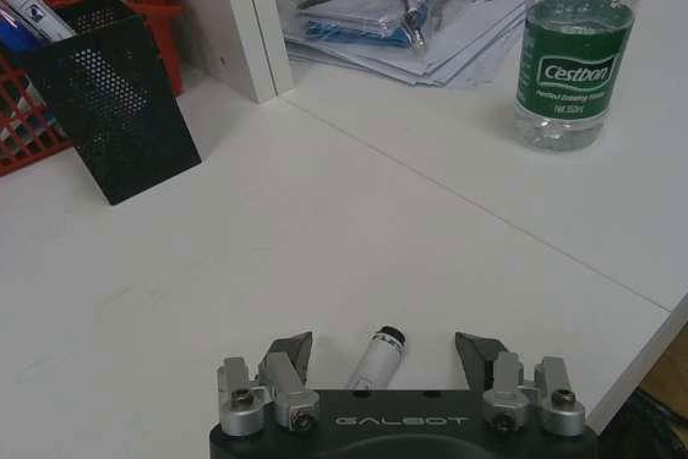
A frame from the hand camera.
will need to grip the pen holder near (x=102, y=81), how wide is it
Give it in centimetres.
Answer:
Around 7.1 cm.
